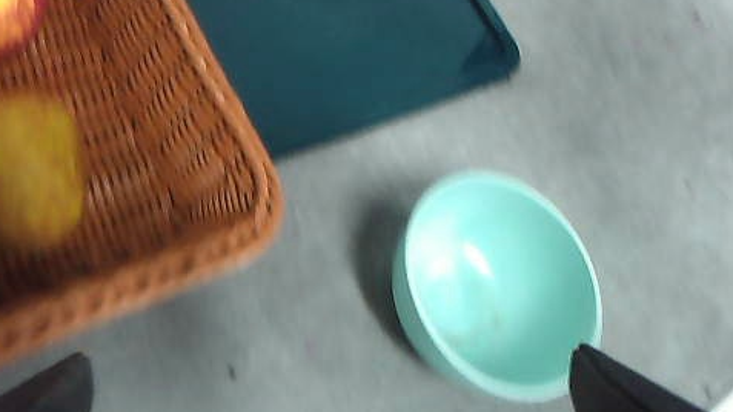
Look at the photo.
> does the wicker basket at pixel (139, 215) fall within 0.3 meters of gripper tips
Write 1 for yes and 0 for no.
1
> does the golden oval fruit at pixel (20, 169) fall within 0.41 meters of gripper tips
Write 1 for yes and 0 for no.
1
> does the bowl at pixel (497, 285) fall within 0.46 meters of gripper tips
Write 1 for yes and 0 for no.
1
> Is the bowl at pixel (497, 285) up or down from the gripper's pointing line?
down
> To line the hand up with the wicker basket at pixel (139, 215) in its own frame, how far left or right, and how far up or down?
left by 0.100 meters, then down by 0.061 meters
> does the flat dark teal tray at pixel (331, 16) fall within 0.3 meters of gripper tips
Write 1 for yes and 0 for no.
0
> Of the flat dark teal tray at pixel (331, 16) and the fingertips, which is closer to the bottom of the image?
the fingertips
